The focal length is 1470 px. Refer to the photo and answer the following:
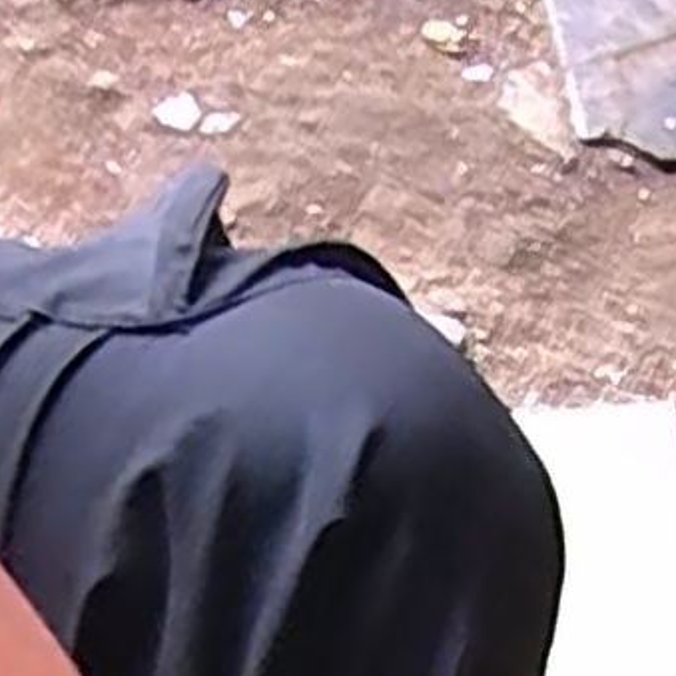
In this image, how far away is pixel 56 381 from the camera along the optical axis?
29.2 cm

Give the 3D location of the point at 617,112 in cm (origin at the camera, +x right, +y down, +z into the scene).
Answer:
(13.6, -11.0, 71.4)

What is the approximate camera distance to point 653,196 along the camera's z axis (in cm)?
68.6

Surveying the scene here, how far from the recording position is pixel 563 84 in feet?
2.38

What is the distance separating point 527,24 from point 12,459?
0.53 m

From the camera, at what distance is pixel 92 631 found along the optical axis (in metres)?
0.27

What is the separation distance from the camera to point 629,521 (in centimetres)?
56.1

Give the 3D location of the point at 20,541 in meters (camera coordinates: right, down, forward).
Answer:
(-0.057, 0.037, 0.271)

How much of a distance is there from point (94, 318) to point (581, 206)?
41.6cm

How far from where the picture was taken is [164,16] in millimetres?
747

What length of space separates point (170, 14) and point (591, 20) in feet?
0.69

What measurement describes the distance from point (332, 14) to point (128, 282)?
483mm

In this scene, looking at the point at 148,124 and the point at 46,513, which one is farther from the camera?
the point at 148,124

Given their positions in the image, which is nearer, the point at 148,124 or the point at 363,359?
the point at 363,359

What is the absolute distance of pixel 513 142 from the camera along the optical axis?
2.285 feet

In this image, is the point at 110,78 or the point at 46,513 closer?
the point at 46,513

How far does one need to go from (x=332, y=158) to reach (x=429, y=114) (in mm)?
55

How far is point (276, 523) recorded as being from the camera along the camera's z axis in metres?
0.27

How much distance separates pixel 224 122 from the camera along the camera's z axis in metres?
0.70

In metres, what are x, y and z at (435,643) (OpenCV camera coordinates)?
(0.019, 0.059, 0.279)

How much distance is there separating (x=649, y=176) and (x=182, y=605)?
0.48m
